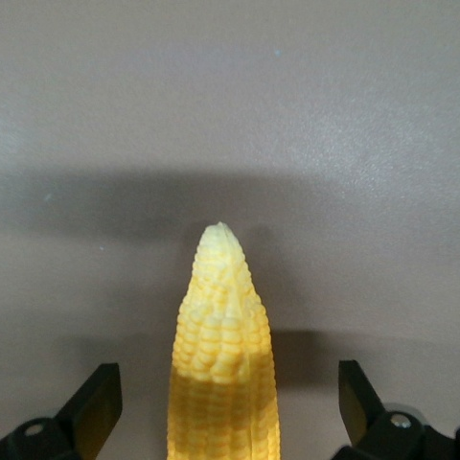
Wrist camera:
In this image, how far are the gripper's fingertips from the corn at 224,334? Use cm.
3.7
